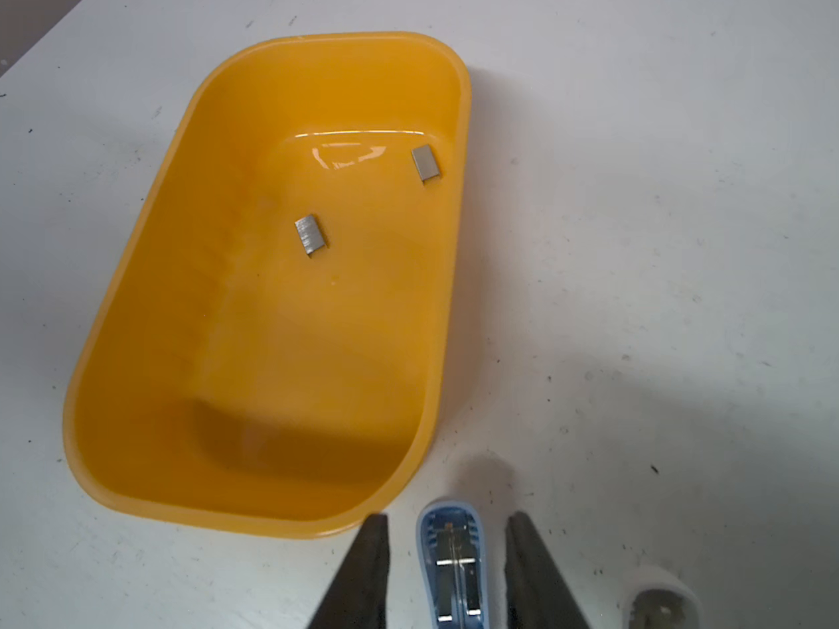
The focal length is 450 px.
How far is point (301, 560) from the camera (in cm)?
21.4
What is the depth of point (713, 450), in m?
0.211
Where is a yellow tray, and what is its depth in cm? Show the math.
Position in the image: (251, 411)
Opposite edges: (237, 530), (293, 38)
Apparent size = √((293 - 237)² + (530 - 38)²) = 495 px
True size ≈ 24.5 cm
Distance = focal length × true size / apparent size = 450 × 24.5 / 495 = 22.3 cm
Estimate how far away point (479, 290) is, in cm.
25.7
